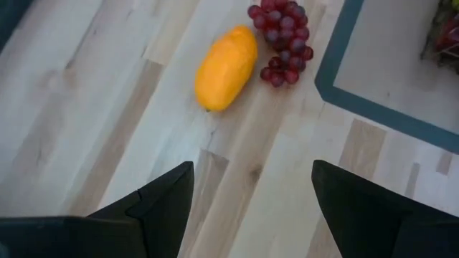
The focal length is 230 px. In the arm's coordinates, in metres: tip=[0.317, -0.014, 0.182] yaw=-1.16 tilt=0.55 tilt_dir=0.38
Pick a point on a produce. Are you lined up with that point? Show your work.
Produce: pixel (280, 17)
Where the gripper would land: (237, 176)
Offset right in the image: about 0.053 m
Offset up in the image: about 0.194 m
Image right, in the arm's axes = (cos(yaw), sin(yaw)) = (cos(-1.16), sin(-1.16)) = (0.399, -0.917)
Image up, in the arm's axes = (-sin(yaw), cos(yaw)) = (0.917, 0.399)
Move = offset right * image right + offset up * image up = 0.053 * (0.399, -0.917) + 0.194 * (0.917, 0.399) = (0.199, 0.029) m
Goal = tip + move = (0.317, -0.014) + (0.199, 0.029) = (0.516, 0.015) m
Length of the move = sqrt(0.199^2 + 0.029^2) = 0.201 m
Lined up (within 0.02 m)? 0.201 >= 0.02, so no
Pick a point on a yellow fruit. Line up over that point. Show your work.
Yellow fruit: pixel (225, 69)
Where the gripper would land: (237, 176)
Offset right in the image: about -0.015 m
Offset up in the image: about 0.123 m
Image right, in the arm's axes = (cos(yaw), sin(yaw)) = (cos(-1.16), sin(-1.16)) = (0.399, -0.917)
Image up, in the arm's axes = (-sin(yaw), cos(yaw)) = (0.917, 0.399)
Move = offset right * image right + offset up * image up = -0.015 * (0.399, -0.917) + 0.123 * (0.917, 0.399) = (0.107, 0.063) m
Goal = tip + move = (0.317, -0.014) + (0.107, 0.063) = (0.424, 0.049) m
Length of the move = sqrt(0.107^2 + 0.063^2) = 0.124 m
Lined up before the move (within 0.02 m)? 0.124 >= 0.02, so no
